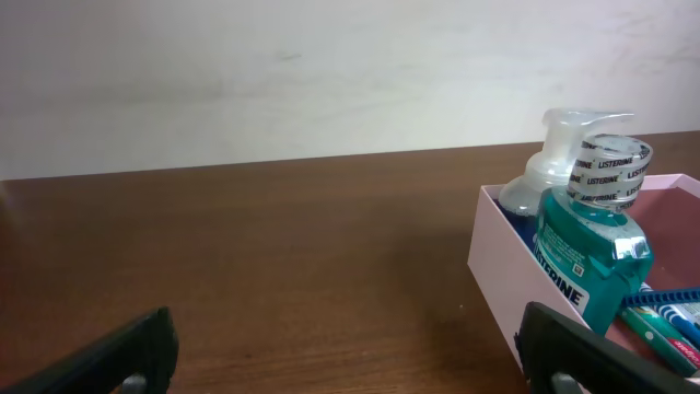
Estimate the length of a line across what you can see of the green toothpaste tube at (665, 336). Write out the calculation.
Physical size ≈ 2.2 cm
Endpoints: (654, 349), (674, 328)
Size in pixels = √((674 - 654)² + (349 - 328)²) = 29 px
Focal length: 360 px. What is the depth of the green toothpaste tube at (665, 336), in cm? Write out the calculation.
Depth = focal length × physical size / size in pixels = 360 × 2.2 / 29 = 27.3 cm
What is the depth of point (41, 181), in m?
0.59
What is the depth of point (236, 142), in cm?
60.3
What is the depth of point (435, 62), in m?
0.57
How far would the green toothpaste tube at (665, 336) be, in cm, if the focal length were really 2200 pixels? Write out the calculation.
Depth = focal length × physical size / size in pixels = 2200 × 2.2 / 29 = 166.9 cm
